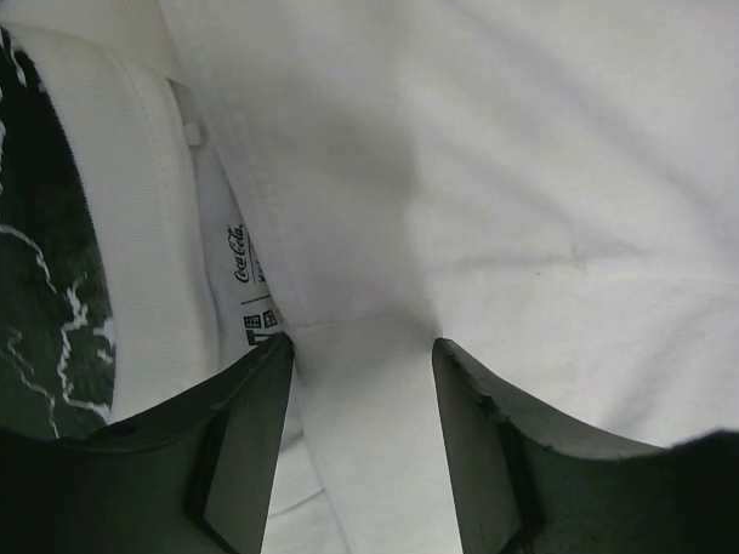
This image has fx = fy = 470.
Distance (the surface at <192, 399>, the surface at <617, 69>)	153 mm.
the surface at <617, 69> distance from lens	148 mm.
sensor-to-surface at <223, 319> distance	145 mm.
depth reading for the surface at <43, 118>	119 mm.
